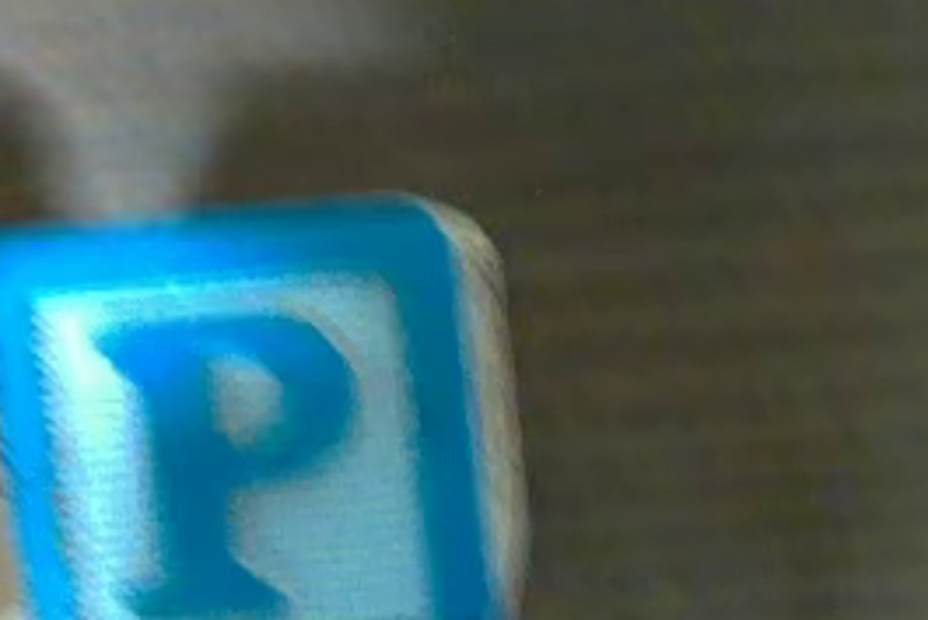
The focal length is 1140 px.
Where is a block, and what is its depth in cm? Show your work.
Location: (246, 355)
Endpoints: (9, 475), (511, 425)
Apparent size = sqrt((511 - 9)**2 + (475 - 425)**2) = 504 px
Real size ~ 3.1 cm
Distance = focal length * real size / apparent size = 1140 * 3.1 / 504 = 7.0 cm
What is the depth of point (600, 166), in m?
0.10
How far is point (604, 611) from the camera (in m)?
0.10
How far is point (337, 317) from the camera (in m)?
0.07
